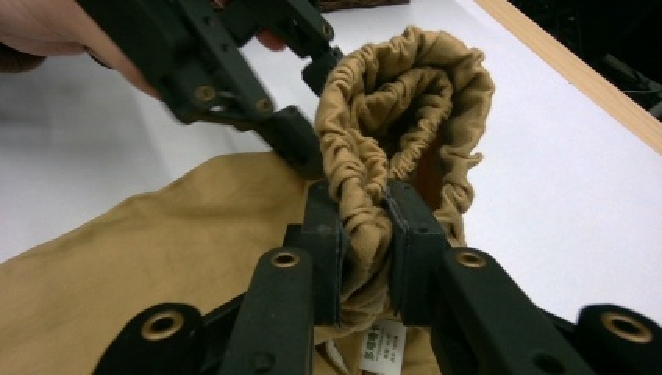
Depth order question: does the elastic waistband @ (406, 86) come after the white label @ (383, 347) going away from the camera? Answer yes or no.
no
